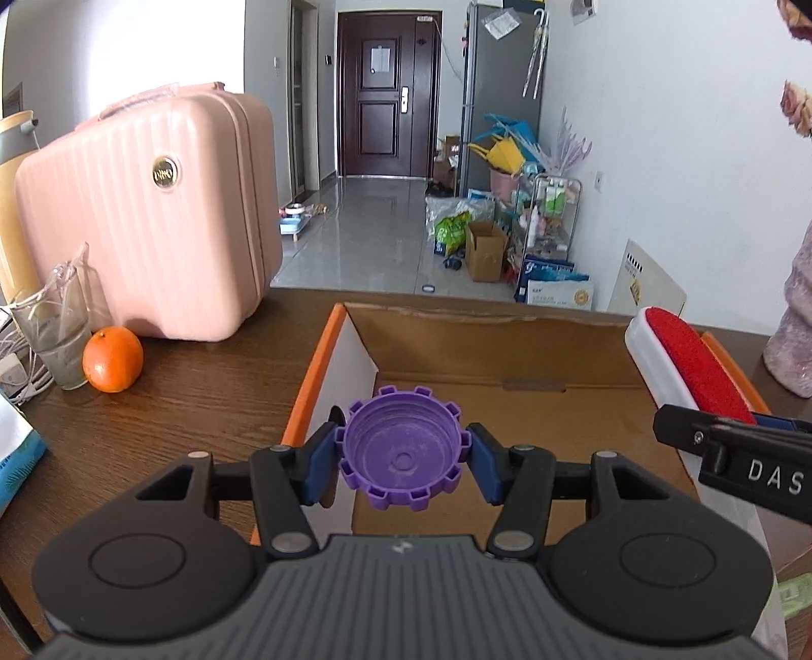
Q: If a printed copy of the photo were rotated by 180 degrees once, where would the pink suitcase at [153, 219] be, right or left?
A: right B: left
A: A
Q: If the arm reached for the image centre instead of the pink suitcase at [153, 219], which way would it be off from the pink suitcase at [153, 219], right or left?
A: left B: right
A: B
